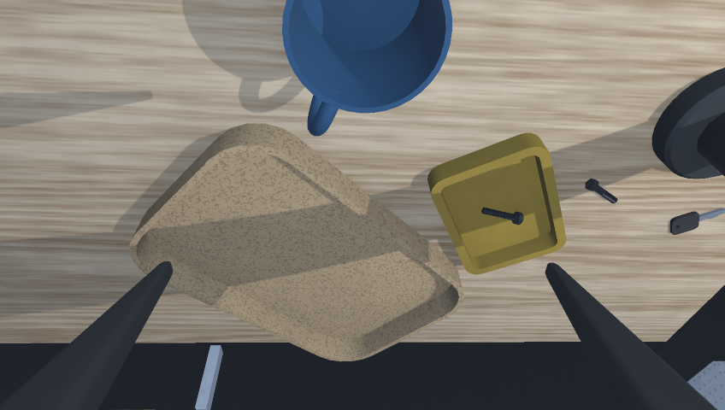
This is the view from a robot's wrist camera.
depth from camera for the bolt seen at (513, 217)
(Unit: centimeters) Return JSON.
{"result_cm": 36.9}

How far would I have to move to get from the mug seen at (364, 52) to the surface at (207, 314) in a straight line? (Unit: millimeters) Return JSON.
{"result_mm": 342}

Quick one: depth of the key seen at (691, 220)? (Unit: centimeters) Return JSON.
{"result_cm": 39.2}

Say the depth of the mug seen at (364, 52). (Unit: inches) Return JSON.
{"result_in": 10.6}

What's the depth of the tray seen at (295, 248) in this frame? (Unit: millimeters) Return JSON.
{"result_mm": 395}

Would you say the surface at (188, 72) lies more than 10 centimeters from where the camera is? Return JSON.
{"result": true}

